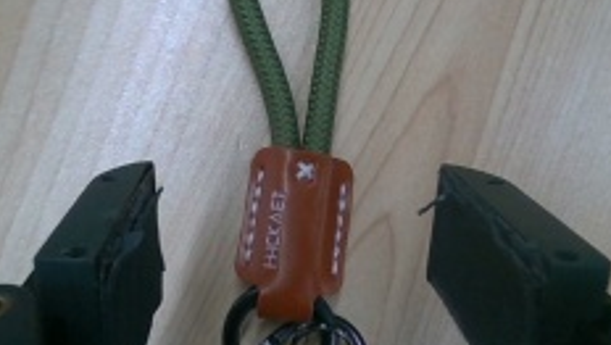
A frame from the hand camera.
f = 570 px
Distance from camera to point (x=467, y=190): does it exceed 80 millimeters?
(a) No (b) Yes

(b)

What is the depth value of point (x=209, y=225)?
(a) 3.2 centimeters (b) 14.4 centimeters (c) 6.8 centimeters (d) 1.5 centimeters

(b)

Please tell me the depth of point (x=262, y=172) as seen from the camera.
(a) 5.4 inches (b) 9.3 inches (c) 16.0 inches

(a)

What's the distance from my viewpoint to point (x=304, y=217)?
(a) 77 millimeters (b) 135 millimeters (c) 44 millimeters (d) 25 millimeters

(b)

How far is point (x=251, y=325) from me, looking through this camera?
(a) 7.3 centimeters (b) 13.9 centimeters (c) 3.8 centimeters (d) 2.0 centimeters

(b)

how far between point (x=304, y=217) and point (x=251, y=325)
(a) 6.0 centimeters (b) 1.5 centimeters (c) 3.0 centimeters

(c)

